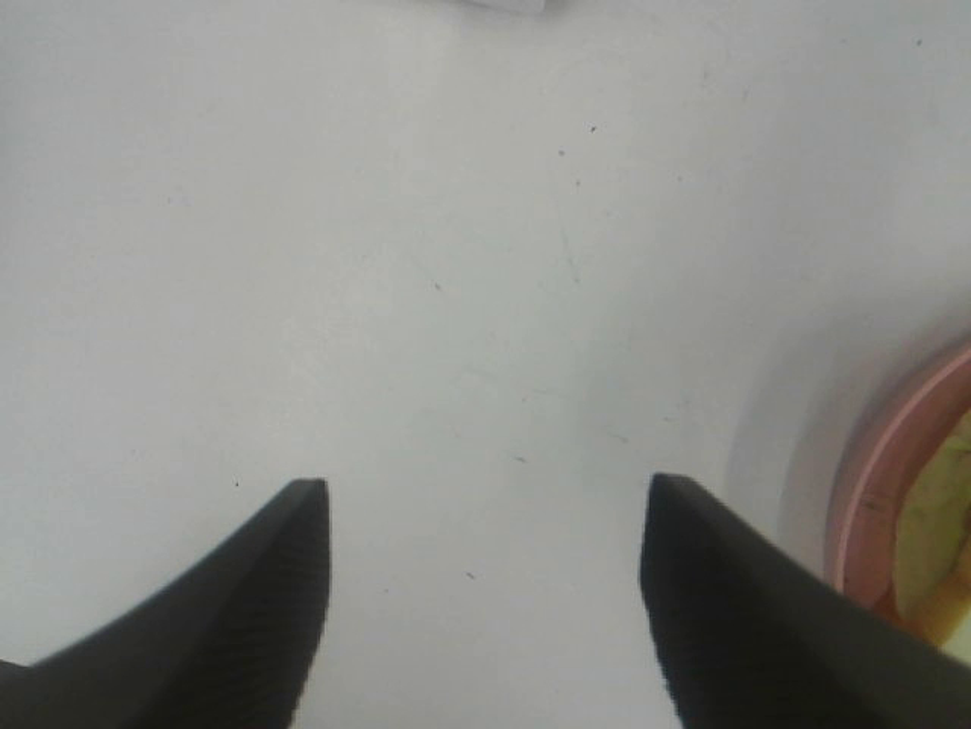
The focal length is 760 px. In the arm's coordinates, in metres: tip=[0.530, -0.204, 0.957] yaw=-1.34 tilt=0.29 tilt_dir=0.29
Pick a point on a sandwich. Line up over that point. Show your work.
Sandwich: at (929, 538)
Where the gripper would land: (483, 372)
Error right in the picture ≈ 0.174 m
Error up in the picture ≈ -0.059 m
Picture right, in the arm's axes = (cos(yaw), sin(yaw)) = (cos(-1.34), sin(-1.34)) = (0.229, -0.973)
Picture up, in the arm's axes = (-sin(yaw), cos(yaw)) = (0.973, 0.229)
Move = error right × picture right + error up × picture up = 0.174 × (0.229, -0.973) + (-0.059) × (0.973, 0.229) = (-0.018, -0.183) m
New position = tip + move = (0.530, -0.204) + (-0.018, -0.183) = (0.512, -0.387) m
Distance to move = √((-0.018)² + (-0.183)²) = 0.184 m
Lined up already (within 0.02 m)? 0.184 ≥ 0.02, so no
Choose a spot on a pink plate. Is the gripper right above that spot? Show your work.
Pink plate: at (873, 495)
Where the gripper would land: (483, 372)
Error right in the picture ≈ 0.161 m
Error up in the picture ≈ -0.048 m
Picture right, in the arm's axes = (cos(yaw), sin(yaw)) = (cos(-1.34), sin(-1.34)) = (0.229, -0.973)
Picture up, in the arm's axes = (-sin(yaw), cos(yaw)) = (0.973, 0.229)
Move = error right × picture right + error up × picture up = 0.161 × (0.229, -0.973) + (-0.048) × (0.973, 0.229) = (-0.010, -0.168) m
New position = tip + move = (0.530, -0.204) + (-0.010, -0.168) = (0.520, -0.372) m
Distance to move = √((-0.010)² + (-0.168)²) = 0.168 m
Lined up (within 0.02 m)? 0.168 ≥ 0.02, so no
